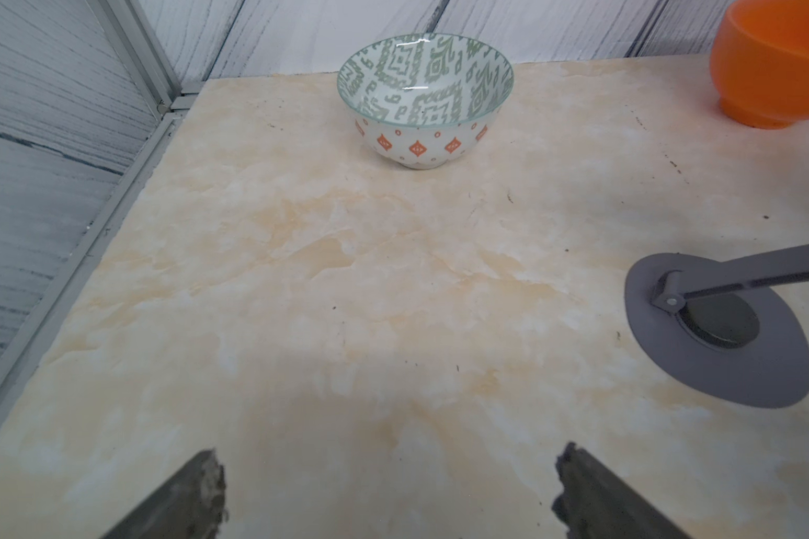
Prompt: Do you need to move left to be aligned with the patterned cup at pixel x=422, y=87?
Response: no

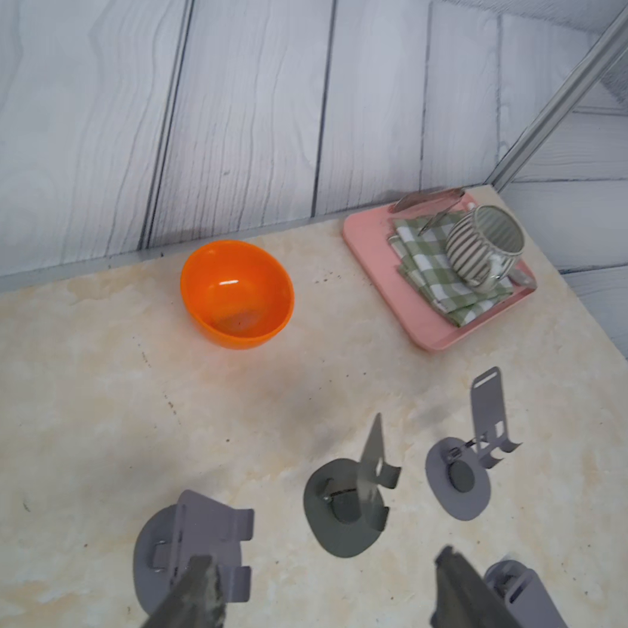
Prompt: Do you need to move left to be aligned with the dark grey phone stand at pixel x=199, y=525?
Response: yes

